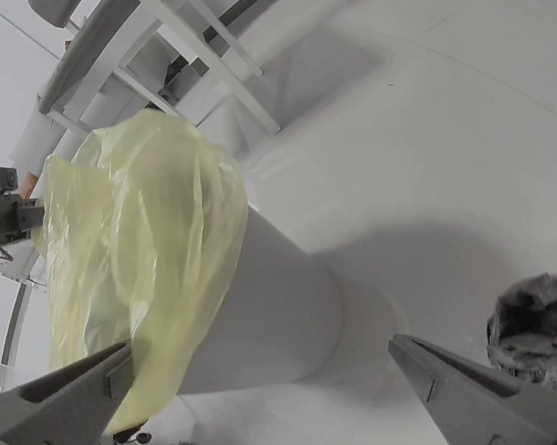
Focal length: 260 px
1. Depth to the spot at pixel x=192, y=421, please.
363 mm
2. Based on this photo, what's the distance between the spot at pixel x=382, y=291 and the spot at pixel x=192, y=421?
378 mm
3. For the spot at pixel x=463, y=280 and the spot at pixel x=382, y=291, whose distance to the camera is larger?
the spot at pixel x=382, y=291
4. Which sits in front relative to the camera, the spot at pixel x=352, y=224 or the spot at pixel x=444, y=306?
the spot at pixel x=444, y=306
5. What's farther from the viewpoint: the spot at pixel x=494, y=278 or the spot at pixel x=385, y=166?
the spot at pixel x=385, y=166
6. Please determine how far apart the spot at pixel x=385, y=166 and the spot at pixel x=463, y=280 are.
199 mm
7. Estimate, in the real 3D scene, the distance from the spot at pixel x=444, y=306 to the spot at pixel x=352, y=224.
166 mm
